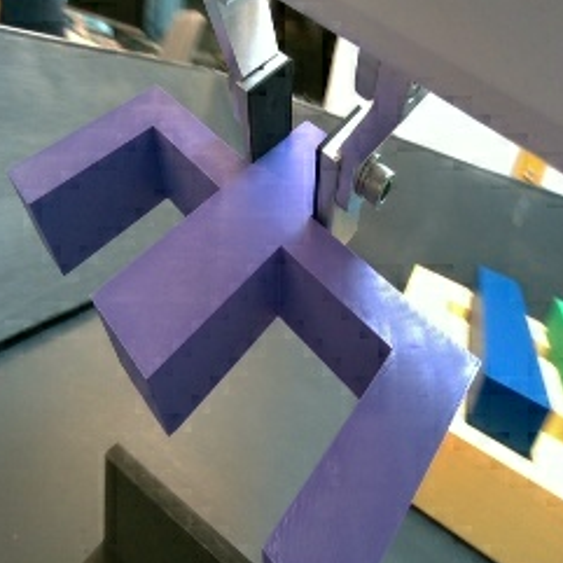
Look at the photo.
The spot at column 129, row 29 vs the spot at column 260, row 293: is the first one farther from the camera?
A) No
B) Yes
B)
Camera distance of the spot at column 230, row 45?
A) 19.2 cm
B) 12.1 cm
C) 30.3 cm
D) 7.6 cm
B)
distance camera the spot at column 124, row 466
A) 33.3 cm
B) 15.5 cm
B)
